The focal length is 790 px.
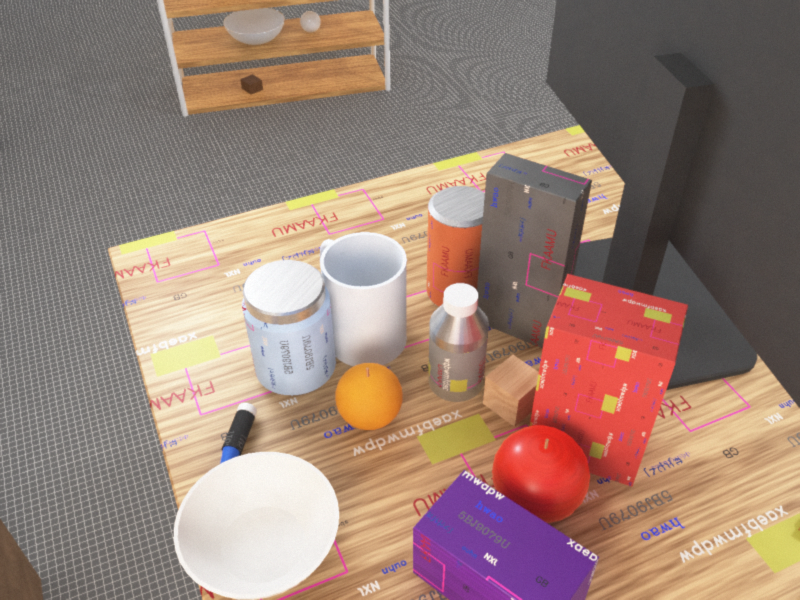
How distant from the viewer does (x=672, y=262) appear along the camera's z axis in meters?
0.884

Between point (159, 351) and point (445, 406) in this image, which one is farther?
point (159, 351)

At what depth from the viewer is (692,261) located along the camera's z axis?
0.711m

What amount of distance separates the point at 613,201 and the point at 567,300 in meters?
0.403

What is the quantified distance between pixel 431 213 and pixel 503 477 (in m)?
0.272

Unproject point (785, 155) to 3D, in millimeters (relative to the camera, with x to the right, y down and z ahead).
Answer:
(275, -103, 566)

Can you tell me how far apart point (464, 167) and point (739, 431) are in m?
0.485

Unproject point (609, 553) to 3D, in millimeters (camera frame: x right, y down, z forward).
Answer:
(170, 205, 643)

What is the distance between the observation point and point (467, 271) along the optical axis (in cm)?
80.1

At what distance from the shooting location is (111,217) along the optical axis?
6.471ft

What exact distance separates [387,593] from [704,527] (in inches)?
10.58

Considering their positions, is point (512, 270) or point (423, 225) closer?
point (512, 270)

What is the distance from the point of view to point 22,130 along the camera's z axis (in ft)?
7.444

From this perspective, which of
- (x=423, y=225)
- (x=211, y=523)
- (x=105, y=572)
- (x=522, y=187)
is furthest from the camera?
(x=105, y=572)

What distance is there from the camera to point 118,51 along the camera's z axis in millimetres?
2616

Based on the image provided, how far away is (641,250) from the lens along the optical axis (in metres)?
0.745

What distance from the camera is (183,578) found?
4.210ft
